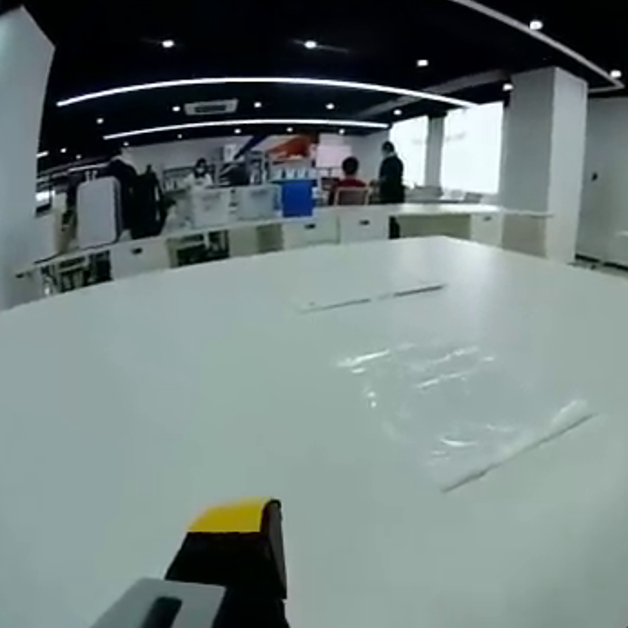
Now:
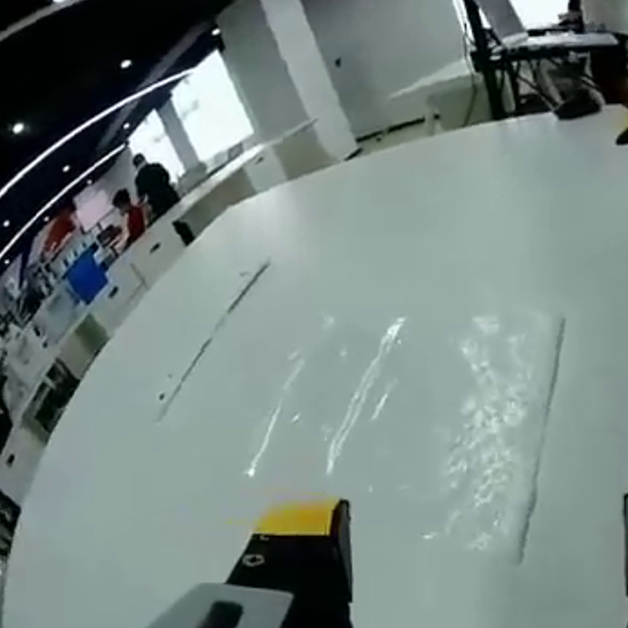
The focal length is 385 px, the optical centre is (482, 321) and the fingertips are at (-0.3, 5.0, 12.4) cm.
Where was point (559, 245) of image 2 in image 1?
out of view
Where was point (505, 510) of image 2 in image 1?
[462, 461]
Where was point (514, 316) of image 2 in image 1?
[565, 395]
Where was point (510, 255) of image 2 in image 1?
[597, 368]
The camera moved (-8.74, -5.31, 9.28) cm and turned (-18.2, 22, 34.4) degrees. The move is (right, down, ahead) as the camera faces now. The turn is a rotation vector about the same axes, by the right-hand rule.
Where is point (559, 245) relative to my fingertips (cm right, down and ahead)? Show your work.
Same point in image 1: out of view, so can't triangulate
Depth: about 34.2 cm
Right of the camera: about 7.1 cm
Down from the camera: about -6.9 cm
Offset = (right, down, depth) - fingertips = (7.1, -6.9, 34.2) - (-0.3, 5.0, 12.4) = (7.4, -11.9, 21.8) cm
Would the fingertips close on that exact spot? no
